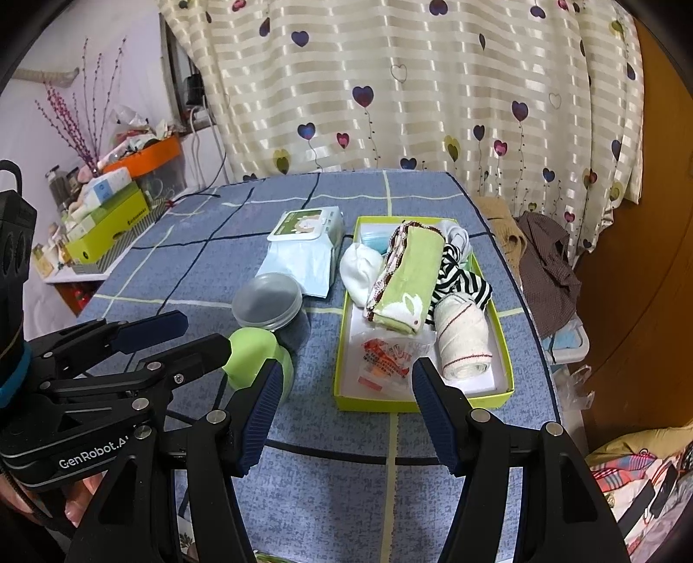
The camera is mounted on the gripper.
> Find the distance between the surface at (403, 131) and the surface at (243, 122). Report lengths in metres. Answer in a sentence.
I'd say 0.442 meters.
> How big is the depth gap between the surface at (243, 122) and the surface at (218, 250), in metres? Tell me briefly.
Looks like 0.168 meters.
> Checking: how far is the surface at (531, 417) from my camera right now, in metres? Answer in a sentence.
The depth is 0.185 meters.
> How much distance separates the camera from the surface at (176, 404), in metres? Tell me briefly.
Somewhere near 0.225 meters.
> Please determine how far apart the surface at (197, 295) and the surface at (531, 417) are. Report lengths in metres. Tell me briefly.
Roughly 0.436 meters in a straight line.
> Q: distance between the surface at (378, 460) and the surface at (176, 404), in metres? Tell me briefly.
About 0.211 meters, straight-line.
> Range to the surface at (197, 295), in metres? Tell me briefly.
Roughly 0.345 meters from the viewpoint.
